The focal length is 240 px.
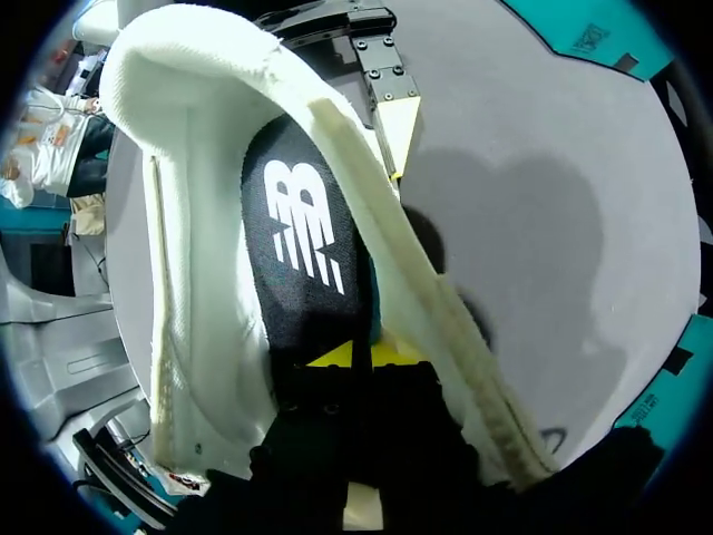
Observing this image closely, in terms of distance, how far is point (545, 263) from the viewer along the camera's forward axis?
0.11 metres

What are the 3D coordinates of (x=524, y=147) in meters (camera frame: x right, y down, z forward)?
(0.103, -0.069, 0.112)

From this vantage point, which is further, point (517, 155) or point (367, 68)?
point (517, 155)

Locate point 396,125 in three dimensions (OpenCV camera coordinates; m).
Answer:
(0.015, -0.057, 0.091)

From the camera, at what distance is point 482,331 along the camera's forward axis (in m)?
0.12

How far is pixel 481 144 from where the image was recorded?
117mm

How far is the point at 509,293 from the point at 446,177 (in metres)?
0.08

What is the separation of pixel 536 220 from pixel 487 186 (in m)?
0.04

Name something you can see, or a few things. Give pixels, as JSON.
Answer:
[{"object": "black insole", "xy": [302, 223]}]

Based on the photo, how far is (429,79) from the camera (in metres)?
0.12

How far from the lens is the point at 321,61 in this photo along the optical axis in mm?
132

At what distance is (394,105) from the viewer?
0.287ft

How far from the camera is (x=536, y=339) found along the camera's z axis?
11.4cm

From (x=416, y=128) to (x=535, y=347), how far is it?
157 mm

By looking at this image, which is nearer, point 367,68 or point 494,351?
point 367,68

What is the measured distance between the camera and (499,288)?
119 millimetres

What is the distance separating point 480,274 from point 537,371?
0.09m
